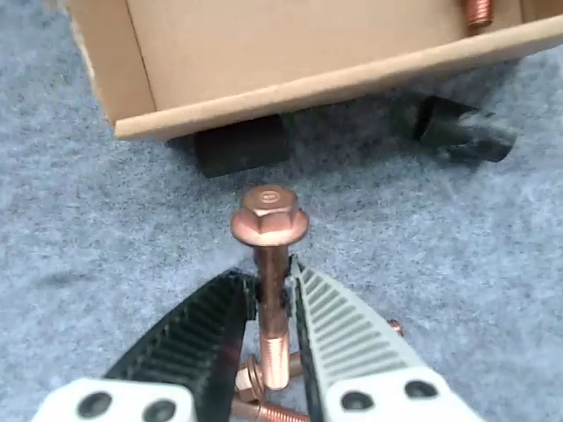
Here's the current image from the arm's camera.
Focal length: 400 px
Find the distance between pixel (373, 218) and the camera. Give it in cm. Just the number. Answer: 17.0
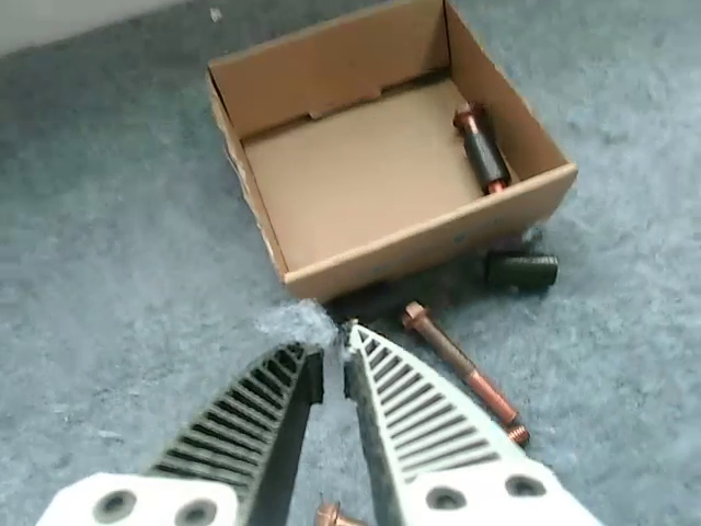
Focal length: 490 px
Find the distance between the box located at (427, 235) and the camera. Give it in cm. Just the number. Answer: 23.3
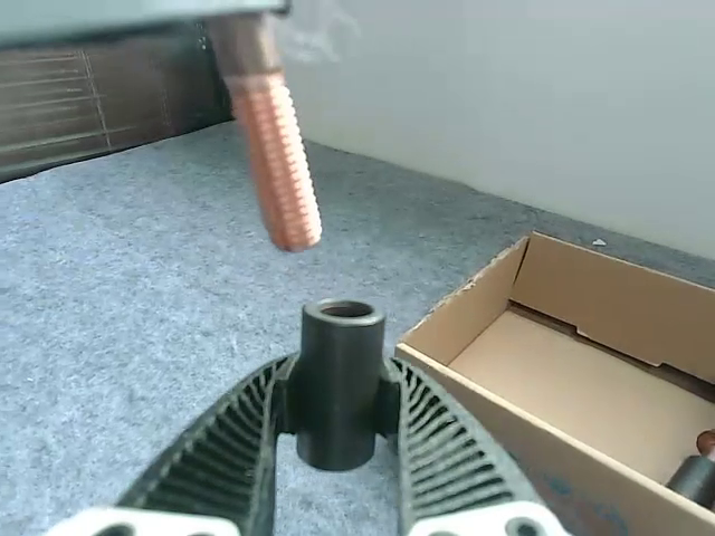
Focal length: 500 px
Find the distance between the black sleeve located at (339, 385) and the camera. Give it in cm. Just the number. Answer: 10.6
